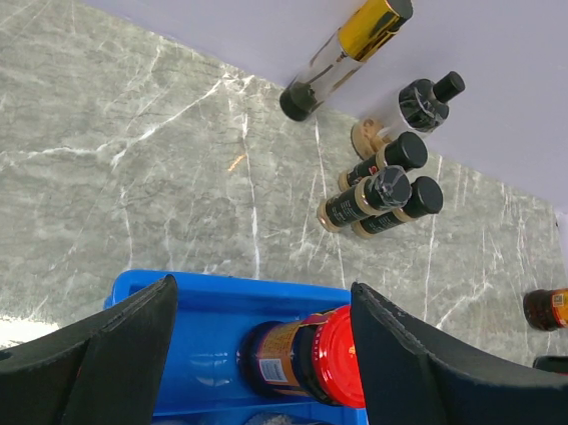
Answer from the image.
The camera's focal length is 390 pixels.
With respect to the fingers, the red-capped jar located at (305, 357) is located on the right.
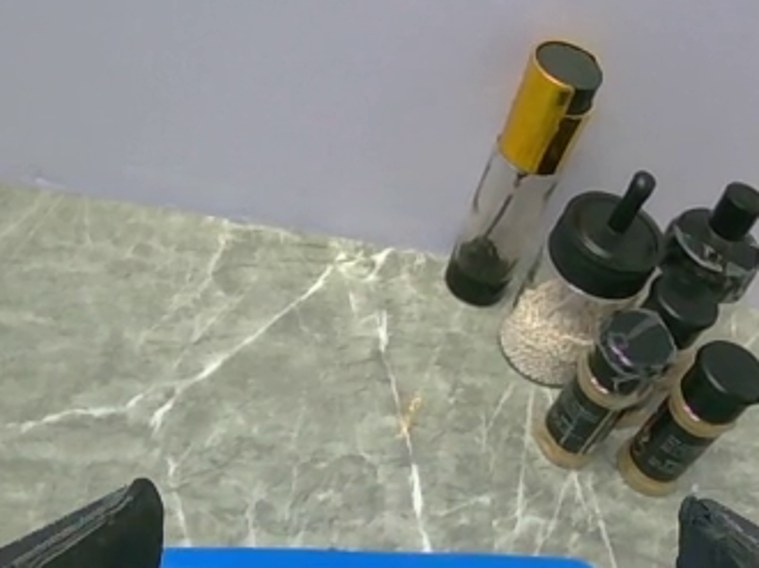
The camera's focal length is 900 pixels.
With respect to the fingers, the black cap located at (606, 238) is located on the right.
